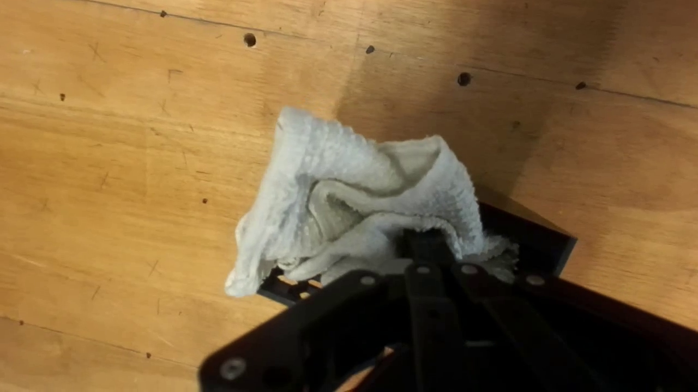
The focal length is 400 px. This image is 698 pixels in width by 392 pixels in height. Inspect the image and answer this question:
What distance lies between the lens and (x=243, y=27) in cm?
29.5

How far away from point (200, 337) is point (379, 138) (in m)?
0.245

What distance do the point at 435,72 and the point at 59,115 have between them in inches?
12.15

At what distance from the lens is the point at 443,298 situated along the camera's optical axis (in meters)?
0.105

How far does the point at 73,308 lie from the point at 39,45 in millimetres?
238

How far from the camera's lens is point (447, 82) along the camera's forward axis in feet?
0.930

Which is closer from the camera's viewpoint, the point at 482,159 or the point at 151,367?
the point at 482,159

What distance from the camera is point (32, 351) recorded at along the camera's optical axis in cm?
40.3

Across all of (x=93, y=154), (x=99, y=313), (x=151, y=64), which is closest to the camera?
(x=151, y=64)

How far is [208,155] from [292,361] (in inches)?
10.49

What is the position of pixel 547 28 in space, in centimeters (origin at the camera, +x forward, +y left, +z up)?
(26.6, -13.1, 11.3)

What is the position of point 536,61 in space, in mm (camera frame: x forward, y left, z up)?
(272, -127, 93)

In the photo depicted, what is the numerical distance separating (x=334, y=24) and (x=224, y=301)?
0.249 meters

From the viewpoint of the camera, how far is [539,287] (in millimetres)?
116

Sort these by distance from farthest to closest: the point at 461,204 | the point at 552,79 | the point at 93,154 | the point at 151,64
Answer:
1. the point at 93,154
2. the point at 151,64
3. the point at 552,79
4. the point at 461,204

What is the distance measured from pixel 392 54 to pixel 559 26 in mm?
110

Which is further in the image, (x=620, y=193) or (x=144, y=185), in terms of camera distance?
(x=144, y=185)

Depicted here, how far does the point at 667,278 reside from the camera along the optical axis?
29.5 centimetres

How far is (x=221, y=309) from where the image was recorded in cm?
35.9

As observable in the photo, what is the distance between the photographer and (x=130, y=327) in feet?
1.241

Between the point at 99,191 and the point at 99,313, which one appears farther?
the point at 99,313

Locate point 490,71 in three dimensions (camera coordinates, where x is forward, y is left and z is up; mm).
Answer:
(277, -97, 88)

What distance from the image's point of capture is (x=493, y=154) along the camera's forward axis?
0.955ft
